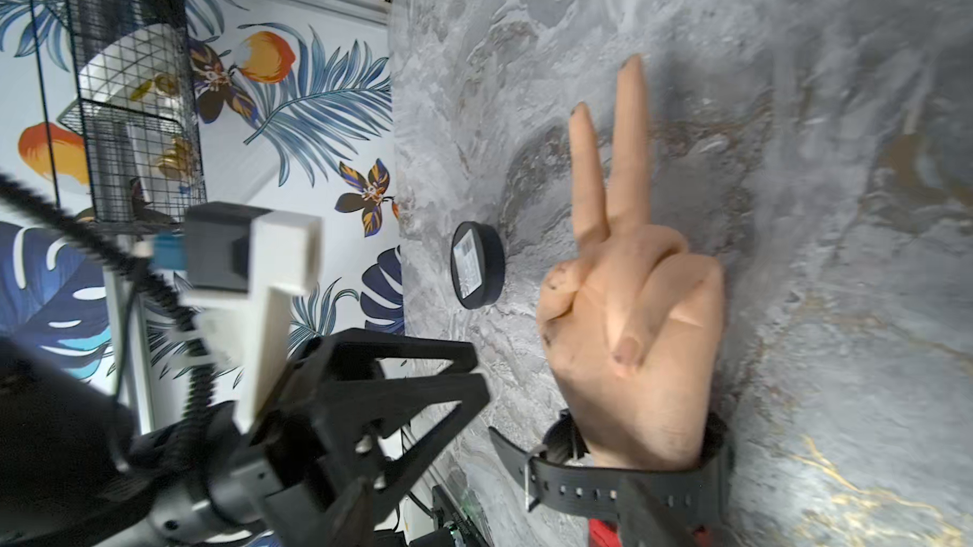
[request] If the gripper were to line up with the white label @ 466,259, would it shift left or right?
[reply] left
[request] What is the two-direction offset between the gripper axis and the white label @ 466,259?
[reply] 3.5 cm left and 4.2 cm down
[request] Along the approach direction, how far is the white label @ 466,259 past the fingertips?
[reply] 27.5 cm
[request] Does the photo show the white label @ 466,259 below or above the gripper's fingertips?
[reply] above
